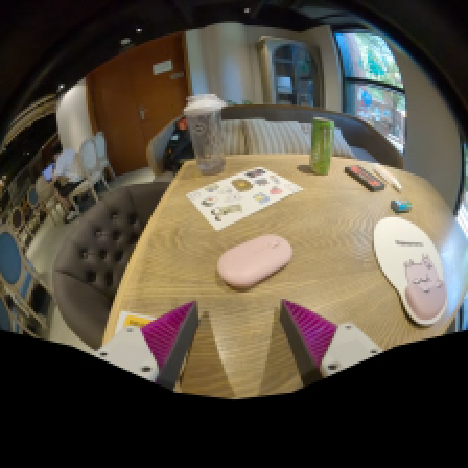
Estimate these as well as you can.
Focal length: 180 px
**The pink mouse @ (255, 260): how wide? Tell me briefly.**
The estimated width of the pink mouse @ (255, 260) is 57 mm.

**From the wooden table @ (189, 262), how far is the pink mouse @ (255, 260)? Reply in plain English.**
Straight-line distance, the wooden table @ (189, 262) to the pink mouse @ (255, 260): 100 mm.

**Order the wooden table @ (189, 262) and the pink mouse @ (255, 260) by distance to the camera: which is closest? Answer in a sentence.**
From the camera's viewpoint, the closer of the wooden table @ (189, 262) and the pink mouse @ (255, 260) is the pink mouse.

